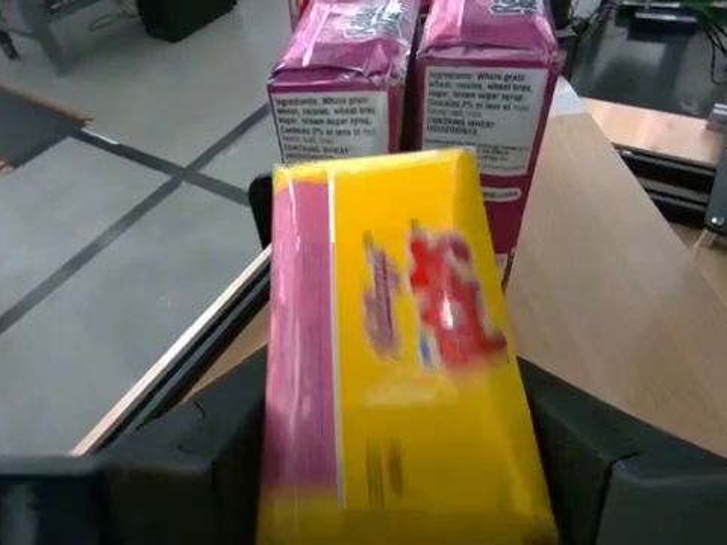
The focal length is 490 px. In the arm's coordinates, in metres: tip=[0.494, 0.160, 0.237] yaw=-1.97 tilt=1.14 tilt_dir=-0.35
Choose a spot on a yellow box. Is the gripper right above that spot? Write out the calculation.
Yellow box: at (400, 327)
Going straight down, the gripper lands at: (386, 361)
Gap right in the picture ~ 0.003 m
Gap up in the picture ~ -0.014 m (as if seen from straight overhead; perspective puts the point's pixel above the landing spot)
Picture right, in the arm's axes = (cos(yaw), sin(yaw)) = (cos(-1.97), sin(-1.97)) = (-0.389, -0.921)
Picture up, in the arm's axes = (-sin(yaw), cos(yaw)) = (0.921, -0.389)
Move = gap right * picture right + gap up * picture up = 0.003 * (-0.389, -0.921) + (-0.014) * (0.921, -0.389) = (-0.014, 0.003) m
Target = tip + move = (0.494, 0.160) + (-0.014, 0.003) = (0.480, 0.163) m
Distance to move = sqrt((-0.014)**2 + 0.003**2) = 0.014 m
Lined up (within 0.02 m)? 0.014 < 0.02, so yes
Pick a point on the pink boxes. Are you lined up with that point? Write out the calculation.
Pink boxes: at (426, 90)
Going straight down, the gripper lands at: (386, 361)
Gap right in the picture ~ 0.019 m
Gap up in the picture ~ 0.082 m
Picture right, in the arm's axes = (cos(yaw), sin(yaw)) = (cos(-1.97), sin(-1.97)) = (-0.389, -0.921)
Picture up, in the arm's axes = (-sin(yaw), cos(yaw)) = (0.921, -0.389)
Move = gap right * picture right + gap up * picture up = 0.019 * (-0.389, -0.921) + 0.082 * (0.921, -0.389) = (0.068, -0.049) m
Target = tip + move = (0.494, 0.160) + (0.068, -0.049) = (0.562, 0.111) m
Distance to move = sqrt(0.068**2 + (-0.049)**2) = 0.084 m
Lined up (within 0.02 m)? 0.084 >= 0.02, so no
